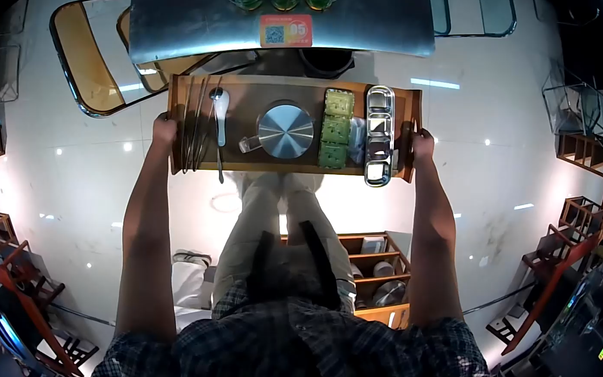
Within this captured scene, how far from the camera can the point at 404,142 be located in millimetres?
701

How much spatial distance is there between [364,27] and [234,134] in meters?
0.427

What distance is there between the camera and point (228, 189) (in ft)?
4.555

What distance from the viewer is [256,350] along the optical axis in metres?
0.217

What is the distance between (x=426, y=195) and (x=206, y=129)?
541 mm

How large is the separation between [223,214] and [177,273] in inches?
17.39

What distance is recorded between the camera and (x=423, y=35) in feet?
1.844

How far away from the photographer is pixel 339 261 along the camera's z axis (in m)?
0.612

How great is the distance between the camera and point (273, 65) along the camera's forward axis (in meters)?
1.203

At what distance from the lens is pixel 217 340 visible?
0.218 metres

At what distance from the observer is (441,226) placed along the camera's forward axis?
1.358ft

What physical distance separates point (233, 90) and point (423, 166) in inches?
18.97

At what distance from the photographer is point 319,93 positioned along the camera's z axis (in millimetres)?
629

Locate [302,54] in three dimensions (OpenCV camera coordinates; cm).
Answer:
(1.4, -54.1, 97.1)

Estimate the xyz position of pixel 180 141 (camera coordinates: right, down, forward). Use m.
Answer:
(-0.304, -0.116, 0.611)

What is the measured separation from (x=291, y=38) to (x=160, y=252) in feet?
1.709

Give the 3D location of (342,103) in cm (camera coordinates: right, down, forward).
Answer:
(10.8, -21.4, 64.4)
